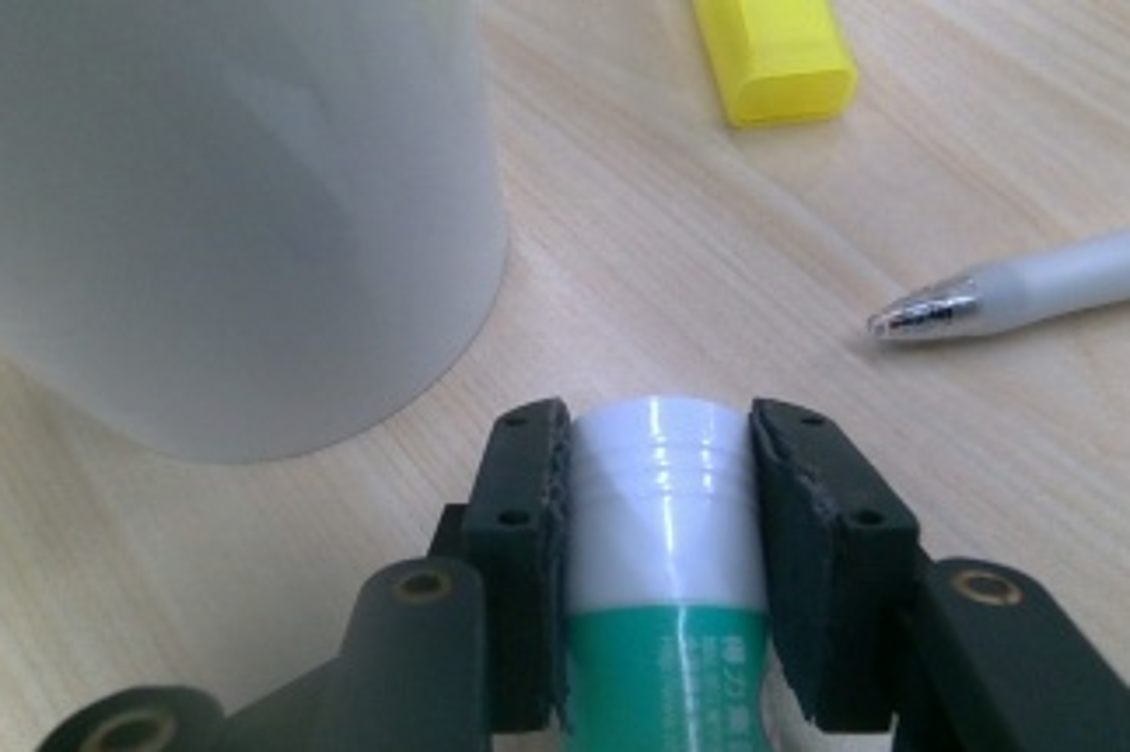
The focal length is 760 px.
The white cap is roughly 2.1cm across.
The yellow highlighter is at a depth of 13.8cm.
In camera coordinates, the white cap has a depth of 8.3cm.
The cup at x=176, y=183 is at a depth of 7.1cm.
